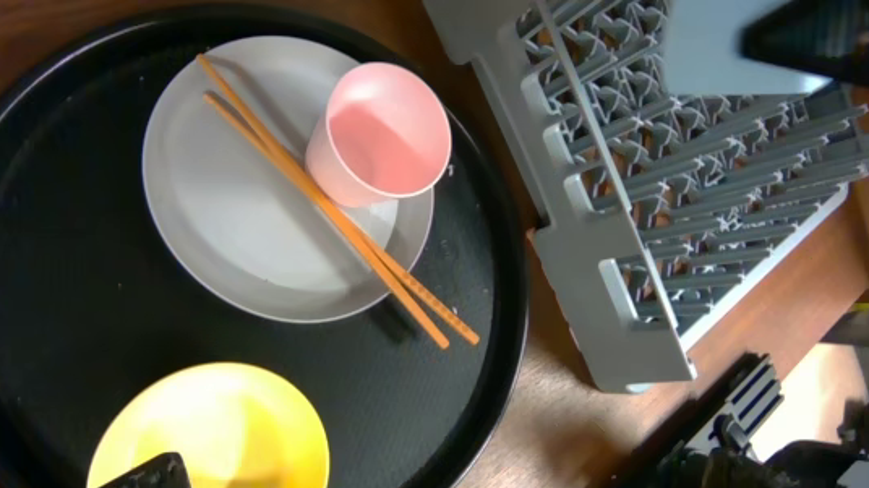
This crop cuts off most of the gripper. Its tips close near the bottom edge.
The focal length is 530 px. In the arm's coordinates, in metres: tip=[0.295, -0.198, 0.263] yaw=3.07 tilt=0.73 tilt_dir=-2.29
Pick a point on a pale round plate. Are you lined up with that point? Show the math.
Pale round plate: at (248, 235)
Going straight down, the gripper lands at: (250, 389)
Gap right in the image ≈ -0.002 m
Gap up in the image ≈ 0.095 m
Image right, in the arm's axes = (cos(yaw), sin(yaw)) = (cos(3.07), sin(3.07)) = (-0.997, 0.072)
Image up, in the arm's axes = (-sin(yaw), cos(yaw)) = (-0.072, -0.997)
Move = gap right * image right + gap up * image up = -0.002 * (-0.997, 0.072) + 0.095 * (-0.072, -0.997) = (-0.005, -0.095) m
Goal = tip + move = (0.295, -0.198) + (-0.005, -0.095) = (0.290, -0.293) m
Length of the move = sqrt((-0.005)^2 + (-0.095)^2) = 0.095 m
Lined up (within 0.02 m)? 0.095 >= 0.02, so no
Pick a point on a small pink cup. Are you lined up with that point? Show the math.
Small pink cup: at (378, 151)
Going straight down, the gripper lands at: (250, 389)
Gap right in the image ≈ 0.071 m
Gap up in the image ≈ 0.152 m
Image right, in the arm's axes = (cos(yaw), sin(yaw)) = (cos(3.07), sin(3.07)) = (-0.997, 0.072)
Image up, in the arm's axes = (-sin(yaw), cos(yaw)) = (-0.072, -0.997)
Move = gap right * image right + gap up * image up = 0.071 * (-0.997, 0.072) + 0.152 * (-0.072, -0.997) = (-0.082, -0.146) m
Goal = tip + move = (0.295, -0.198) + (-0.082, -0.146) = (0.213, -0.344) m
Length of the move = sqrt((-0.082)^2 + (-0.146)^2) = 0.167 m
Lined up (within 0.02 m)? 0.167 >= 0.02, so no
